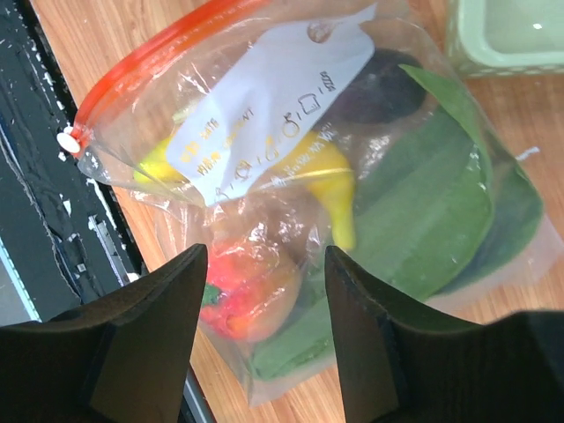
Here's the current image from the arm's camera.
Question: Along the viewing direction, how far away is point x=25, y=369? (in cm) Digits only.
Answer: 4.8

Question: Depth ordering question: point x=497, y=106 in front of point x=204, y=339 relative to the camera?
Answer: Yes

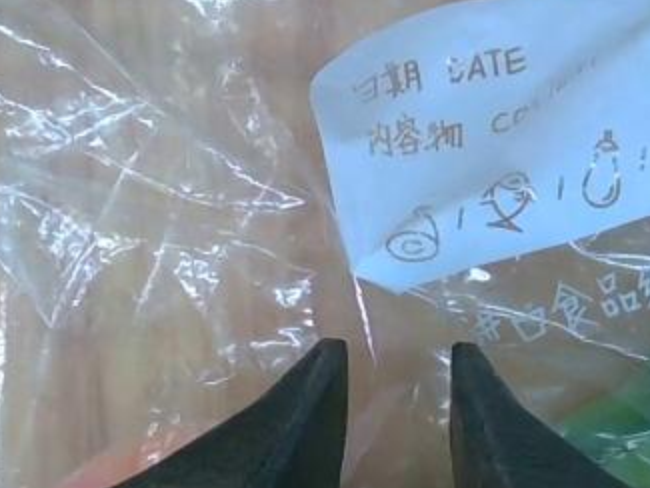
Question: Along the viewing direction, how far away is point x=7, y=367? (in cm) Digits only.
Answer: 21.7

